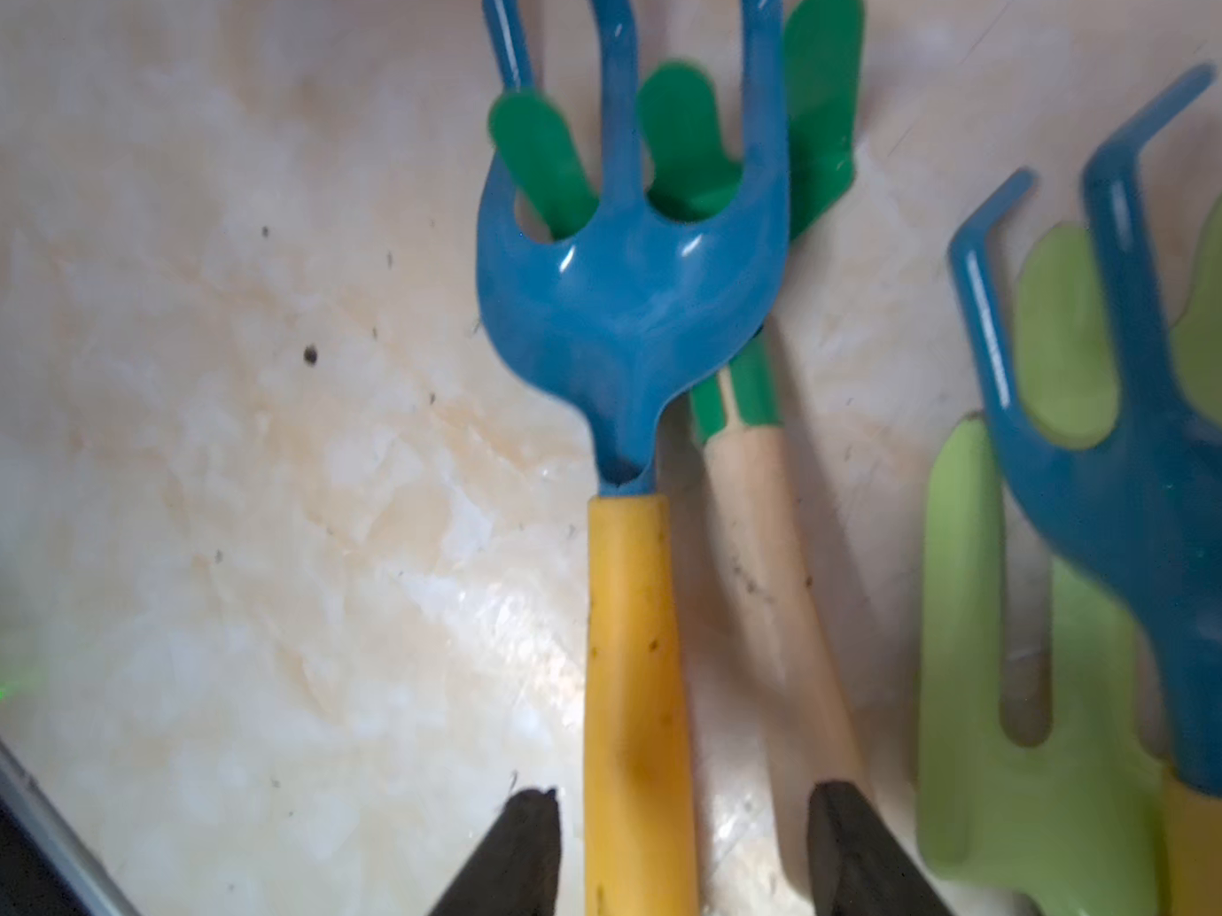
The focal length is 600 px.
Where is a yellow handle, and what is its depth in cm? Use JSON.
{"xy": [635, 672], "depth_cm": 11.8}
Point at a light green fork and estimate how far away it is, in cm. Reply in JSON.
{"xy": [1007, 755], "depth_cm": 12.5}
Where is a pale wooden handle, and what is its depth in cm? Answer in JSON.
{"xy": [769, 524], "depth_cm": 12.3}
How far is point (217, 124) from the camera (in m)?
0.173
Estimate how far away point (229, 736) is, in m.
0.169
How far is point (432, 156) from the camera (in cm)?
16.0
